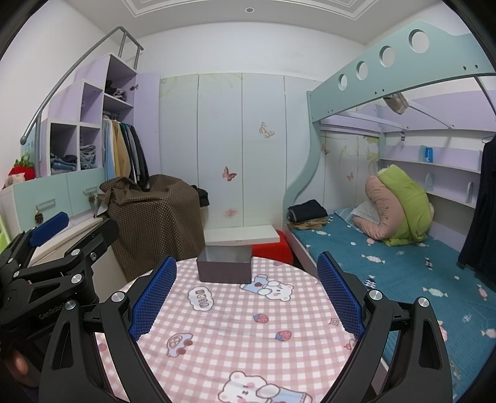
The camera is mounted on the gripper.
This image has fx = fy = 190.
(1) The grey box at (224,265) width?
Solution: Approximately 5.6 in
